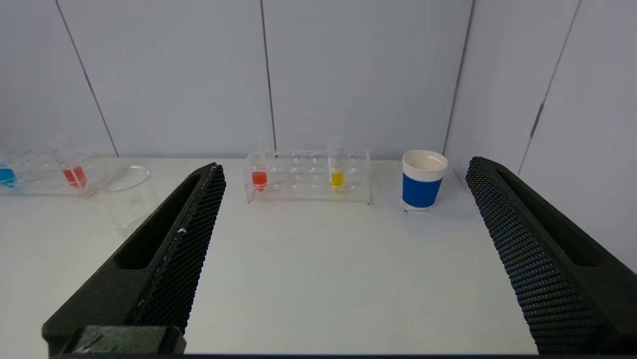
Looking at this photo, what's the depth of the spot at (432,274)? (in cm) Roughly 46.6cm.
How much farther away does the spot at (461,49) sit than the spot at (512,217)? (in cm) Approximately 54.4cm.
Give me the range from the camera to the spot at (196,89). (in cm) Estimated at 70.3cm.
how far is the spot at (226,259) from the spot at (461,49) in real life
(in cm) The distance is about 58.7cm.
